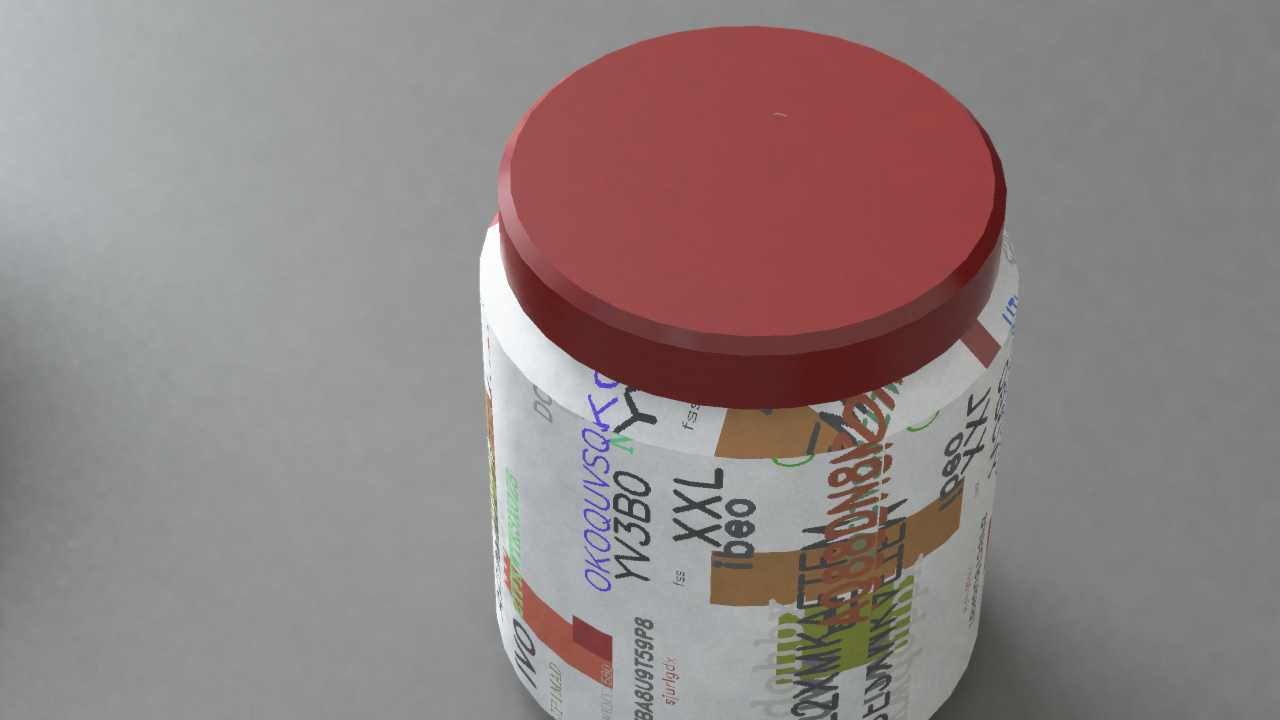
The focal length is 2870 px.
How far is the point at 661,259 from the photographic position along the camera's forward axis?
431 mm

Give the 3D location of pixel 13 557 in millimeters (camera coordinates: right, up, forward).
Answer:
(-115, -36, 529)

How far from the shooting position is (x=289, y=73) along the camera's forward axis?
634mm

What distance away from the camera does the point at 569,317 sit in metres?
0.430

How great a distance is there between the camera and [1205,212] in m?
0.600

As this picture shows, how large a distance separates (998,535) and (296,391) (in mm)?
139

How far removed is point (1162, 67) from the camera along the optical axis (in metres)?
0.636

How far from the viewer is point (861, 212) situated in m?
0.439

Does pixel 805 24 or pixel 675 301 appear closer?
pixel 675 301

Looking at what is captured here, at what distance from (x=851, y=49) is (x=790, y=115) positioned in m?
0.020

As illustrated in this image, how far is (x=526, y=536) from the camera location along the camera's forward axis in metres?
0.469

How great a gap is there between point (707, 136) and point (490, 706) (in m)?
0.114

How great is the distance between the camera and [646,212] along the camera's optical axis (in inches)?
17.30

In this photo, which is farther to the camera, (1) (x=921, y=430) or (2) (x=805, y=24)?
(2) (x=805, y=24)

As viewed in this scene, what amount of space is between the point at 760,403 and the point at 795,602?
42 millimetres

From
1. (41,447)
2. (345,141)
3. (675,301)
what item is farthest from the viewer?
(345,141)

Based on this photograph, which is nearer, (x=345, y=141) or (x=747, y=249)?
(x=747, y=249)

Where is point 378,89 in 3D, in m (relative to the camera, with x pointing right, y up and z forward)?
(-0.057, 0.059, 0.630)

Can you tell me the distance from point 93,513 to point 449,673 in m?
0.079

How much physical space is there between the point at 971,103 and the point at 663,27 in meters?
0.072

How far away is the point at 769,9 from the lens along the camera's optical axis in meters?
0.651

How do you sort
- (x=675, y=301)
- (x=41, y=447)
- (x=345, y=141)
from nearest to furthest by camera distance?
(x=675, y=301)
(x=41, y=447)
(x=345, y=141)

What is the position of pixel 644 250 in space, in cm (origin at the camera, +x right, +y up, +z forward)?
(0.1, 1.7, 43.3)
